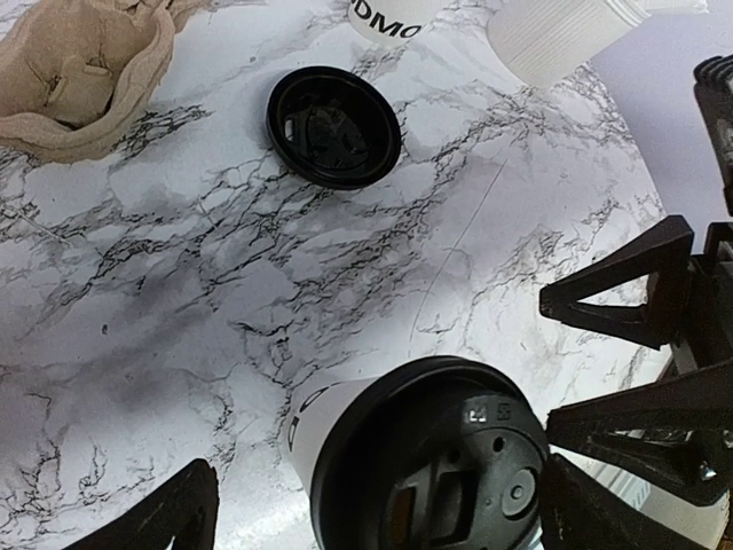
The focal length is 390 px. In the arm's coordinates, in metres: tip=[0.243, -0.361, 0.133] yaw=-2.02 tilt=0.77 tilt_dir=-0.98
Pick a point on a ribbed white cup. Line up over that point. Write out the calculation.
Ribbed white cup: at (543, 39)
Where the gripper would land: (377, 483)
Error right in the image ≈ 0.218 m
Error up in the image ≈ 0.328 m
Image right, in the arm's axes = (cos(yaw), sin(yaw)) = (cos(-2.02), sin(-2.02)) = (-0.434, -0.901)
Image up, in the arm's axes = (-sin(yaw), cos(yaw)) = (0.901, -0.434)
Move = error right × image right + error up × image up = 0.218 × (-0.434, -0.901) + 0.328 × (0.901, -0.434) = (0.201, -0.339) m
Goal = tip + move = (0.243, -0.361) + (0.201, -0.339) = (0.444, -0.700) m
Distance to move = √(0.201² + (-0.339)²) = 0.394 m
Already lined up (within 0.02 m)? 0.394 ≥ 0.02, so no
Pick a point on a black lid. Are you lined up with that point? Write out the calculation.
Black lid: at (335, 131)
Where the gripper would land: (377, 483)
Error right in the image ≈ 0.028 m, ignoring height (the point only appears left of the landing spot because of the viewpoint)
Error up in the image ≈ 0.184 m
Image right, in the arm's axes = (cos(yaw), sin(yaw)) = (cos(-2.02), sin(-2.02)) = (-0.434, -0.901)
Image up, in the arm's axes = (-sin(yaw), cos(yaw)) = (0.901, -0.434)
Move = error right × image right + error up × image up = 0.028 × (-0.434, -0.901) + 0.184 × (0.901, -0.434) = (0.154, -0.105) m
Goal = tip + move = (0.243, -0.361) + (0.154, -0.105) = (0.397, -0.466) m
Distance to move = √(0.154² + (-0.105)²) = 0.186 m
Lined up (within 0.02 m)? 0.186 ≥ 0.02, so no
